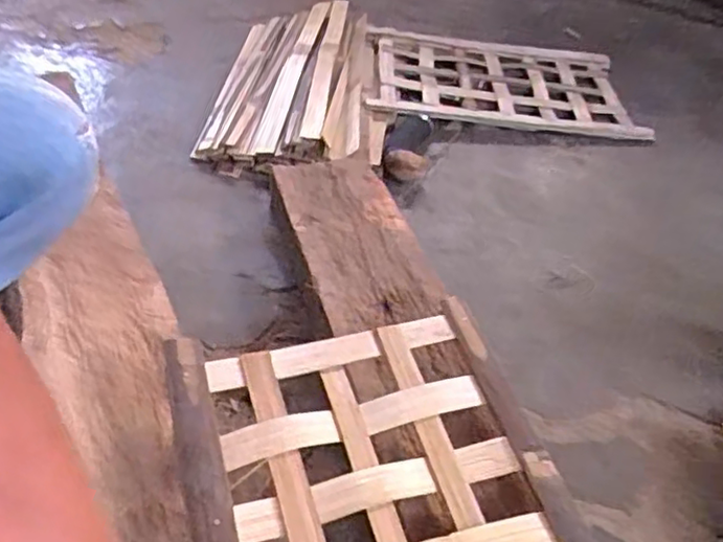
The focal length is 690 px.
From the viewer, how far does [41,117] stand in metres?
0.405

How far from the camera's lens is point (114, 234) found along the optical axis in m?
0.609

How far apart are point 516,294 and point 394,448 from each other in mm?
257

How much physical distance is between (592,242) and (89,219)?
491 mm

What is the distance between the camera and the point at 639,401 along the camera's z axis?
0.571 meters

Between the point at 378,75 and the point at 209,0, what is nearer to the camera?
the point at 378,75

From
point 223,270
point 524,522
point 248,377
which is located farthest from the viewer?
point 223,270

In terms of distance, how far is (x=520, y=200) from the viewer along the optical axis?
2.514ft

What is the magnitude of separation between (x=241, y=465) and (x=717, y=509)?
13.15 inches

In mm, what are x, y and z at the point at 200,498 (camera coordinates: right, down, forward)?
(-95, 134, 407)

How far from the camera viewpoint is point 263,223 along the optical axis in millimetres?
723

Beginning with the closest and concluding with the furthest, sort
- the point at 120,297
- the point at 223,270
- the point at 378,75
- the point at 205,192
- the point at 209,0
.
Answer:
1. the point at 120,297
2. the point at 223,270
3. the point at 205,192
4. the point at 378,75
5. the point at 209,0

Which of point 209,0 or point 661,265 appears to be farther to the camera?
point 209,0

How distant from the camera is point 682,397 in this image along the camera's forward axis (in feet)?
1.887

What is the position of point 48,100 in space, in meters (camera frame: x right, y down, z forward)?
(-0.187, -0.102, 0.412)

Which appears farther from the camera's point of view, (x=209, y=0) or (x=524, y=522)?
(x=209, y=0)

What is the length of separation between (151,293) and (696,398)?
0.457 meters

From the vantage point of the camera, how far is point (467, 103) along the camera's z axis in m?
0.902

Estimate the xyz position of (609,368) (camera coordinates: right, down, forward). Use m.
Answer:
(0.214, 0.084, 0.597)

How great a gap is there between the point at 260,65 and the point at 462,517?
737mm

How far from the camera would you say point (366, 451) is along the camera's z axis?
45.9cm

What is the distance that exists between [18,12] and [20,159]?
837mm

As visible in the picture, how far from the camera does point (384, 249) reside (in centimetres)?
62.7
